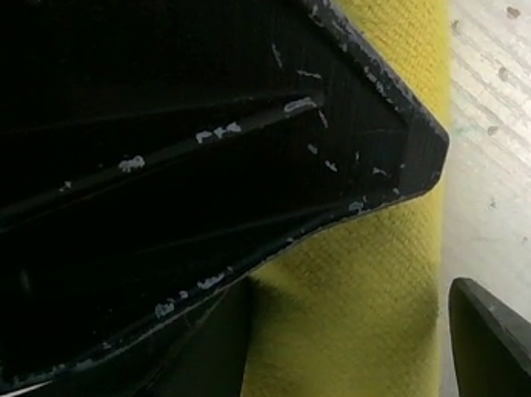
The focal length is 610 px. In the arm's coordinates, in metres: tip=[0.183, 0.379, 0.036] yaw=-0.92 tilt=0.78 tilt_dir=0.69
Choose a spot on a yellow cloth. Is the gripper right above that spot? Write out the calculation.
Yellow cloth: pixel (343, 365)
Where the gripper would land: (348, 293)
Offset right in the image ≈ -0.002 m
Offset up in the image ≈ -0.015 m
Image right, in the arm's axes = (cos(yaw), sin(yaw)) = (cos(-0.92), sin(-0.92)) = (0.606, -0.796)
Image up, in the arm's axes = (-sin(yaw), cos(yaw)) = (0.796, 0.606)
Move = offset right × image right + offset up × image up = -0.002 × (0.606, -0.796) + (-0.015) × (0.796, 0.606) = (-0.013, -0.007) m
Goal = tip + move = (0.183, 0.379) + (-0.013, -0.007) = (0.170, 0.372) m
Length of the move = √((-0.013)² + (-0.007)²) = 0.015 m
Lined up (within 0.02 m)? 0.015 < 0.02, so yes
